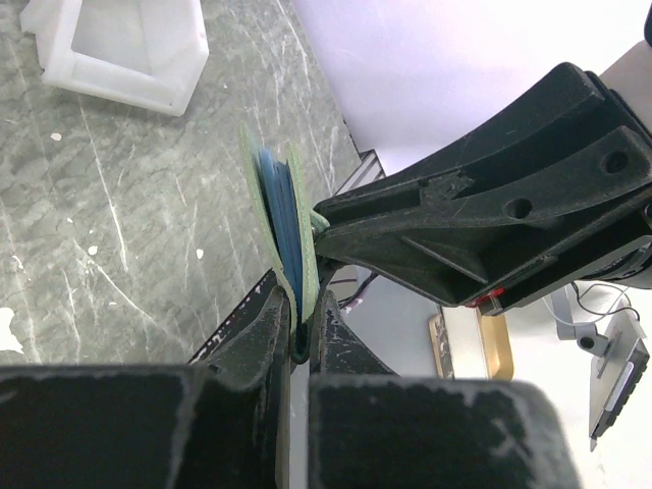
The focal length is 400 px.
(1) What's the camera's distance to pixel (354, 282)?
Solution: 660mm.
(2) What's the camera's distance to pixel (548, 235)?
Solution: 158mm.
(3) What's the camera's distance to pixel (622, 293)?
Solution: 776mm.
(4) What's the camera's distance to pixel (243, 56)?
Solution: 526mm.
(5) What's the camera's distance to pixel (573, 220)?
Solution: 150mm.
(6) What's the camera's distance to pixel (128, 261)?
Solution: 348mm.
